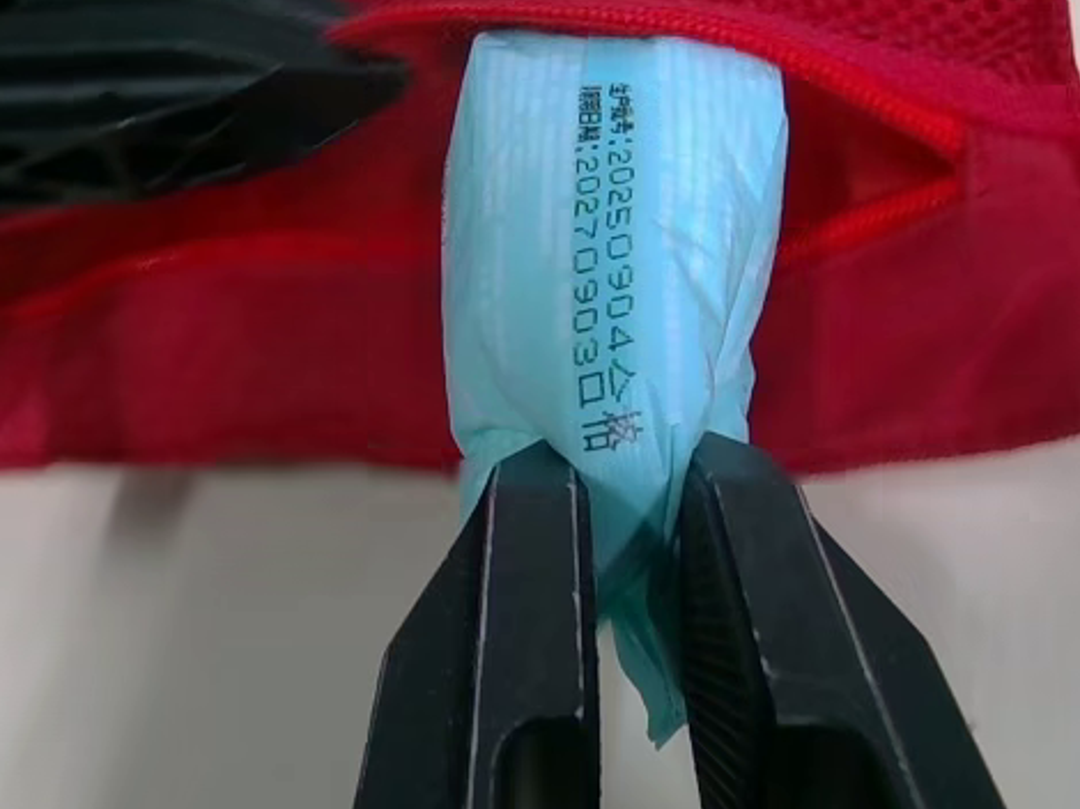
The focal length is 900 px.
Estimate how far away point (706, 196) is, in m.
0.095
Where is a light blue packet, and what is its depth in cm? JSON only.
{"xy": [616, 228], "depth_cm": 9.0}
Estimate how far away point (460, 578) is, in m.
0.070
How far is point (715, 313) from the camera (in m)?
0.092
